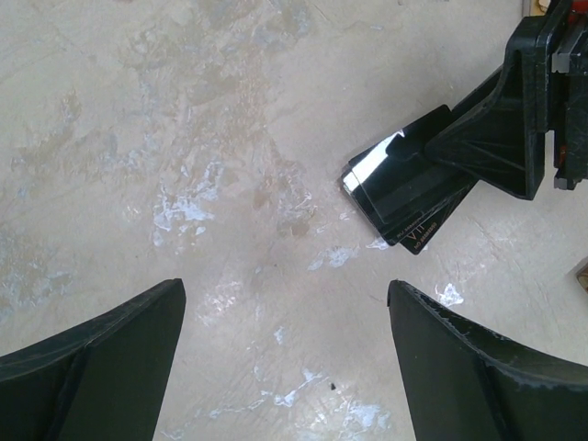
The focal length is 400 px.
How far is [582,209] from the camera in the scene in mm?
298

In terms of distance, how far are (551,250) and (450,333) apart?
0.264m

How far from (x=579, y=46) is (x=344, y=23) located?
18.4 centimetres

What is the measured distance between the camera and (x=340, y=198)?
30.0 centimetres

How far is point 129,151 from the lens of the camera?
0.302 meters

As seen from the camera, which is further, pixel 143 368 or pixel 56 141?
pixel 56 141

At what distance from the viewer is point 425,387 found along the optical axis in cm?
10.2

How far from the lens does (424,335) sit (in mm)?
103

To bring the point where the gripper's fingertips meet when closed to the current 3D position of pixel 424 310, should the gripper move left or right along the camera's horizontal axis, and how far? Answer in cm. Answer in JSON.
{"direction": "right", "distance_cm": 3.9}

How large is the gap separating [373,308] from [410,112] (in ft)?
0.500

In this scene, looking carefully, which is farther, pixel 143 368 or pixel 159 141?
pixel 159 141

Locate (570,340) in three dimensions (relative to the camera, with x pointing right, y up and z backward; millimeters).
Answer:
(214, -93, -296)

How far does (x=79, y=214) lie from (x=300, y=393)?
0.706 ft

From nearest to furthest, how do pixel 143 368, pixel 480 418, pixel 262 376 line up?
pixel 480 418 < pixel 143 368 < pixel 262 376

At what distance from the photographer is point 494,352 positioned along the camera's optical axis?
0.079 metres

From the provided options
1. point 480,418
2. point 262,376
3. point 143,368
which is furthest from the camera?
point 262,376

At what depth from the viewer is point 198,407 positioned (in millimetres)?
297

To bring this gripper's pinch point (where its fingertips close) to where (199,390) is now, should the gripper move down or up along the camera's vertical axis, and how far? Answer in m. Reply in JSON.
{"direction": "down", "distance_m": 0.103}

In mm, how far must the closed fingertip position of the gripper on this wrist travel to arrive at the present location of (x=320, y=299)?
156

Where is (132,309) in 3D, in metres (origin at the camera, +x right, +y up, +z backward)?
(-0.045, -0.025, -0.111)

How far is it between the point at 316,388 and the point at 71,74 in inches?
11.89

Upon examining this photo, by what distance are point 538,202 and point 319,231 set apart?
172 millimetres

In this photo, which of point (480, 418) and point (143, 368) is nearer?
point (480, 418)

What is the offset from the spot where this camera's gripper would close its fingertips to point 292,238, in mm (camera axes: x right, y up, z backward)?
(3, 12, -151)

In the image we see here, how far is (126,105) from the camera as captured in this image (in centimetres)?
30.3

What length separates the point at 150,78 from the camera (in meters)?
0.303

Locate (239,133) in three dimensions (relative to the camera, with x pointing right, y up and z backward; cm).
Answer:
(-4.1, 6.6, -30.2)
